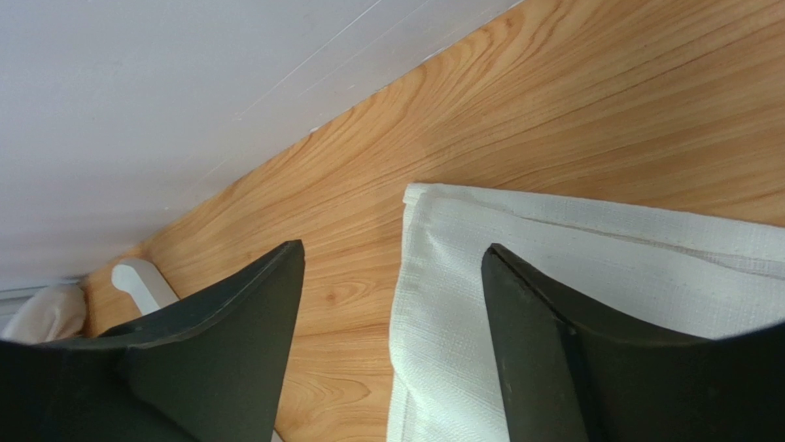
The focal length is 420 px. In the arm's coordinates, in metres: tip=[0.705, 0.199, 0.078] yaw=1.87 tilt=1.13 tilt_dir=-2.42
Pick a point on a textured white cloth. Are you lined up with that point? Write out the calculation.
Textured white cloth: pixel (709, 276)
Going straight down, the gripper lands at: (462, 250)
Gap right in the image ≈ 0.087 m
Gap up in the image ≈ -0.007 m
Image right, in the arm's axes = (cos(yaw), sin(yaw)) = (cos(1.87), sin(1.87)) = (-0.295, 0.956)
Image up, in the arm's axes = (-sin(yaw), cos(yaw)) = (-0.956, -0.295)
Move = gap right × image right + gap up × image up = 0.087 × (-0.295, 0.956) + (-0.007) × (-0.956, -0.295) = (-0.019, 0.085) m
New position = tip + move = (0.705, 0.199) + (-0.019, 0.085) = (0.686, 0.284) m
Distance to move = √((-0.019)² + 0.085²) = 0.087 m
Lined up (within 0.02 m)? 0.087 ≥ 0.02, so no
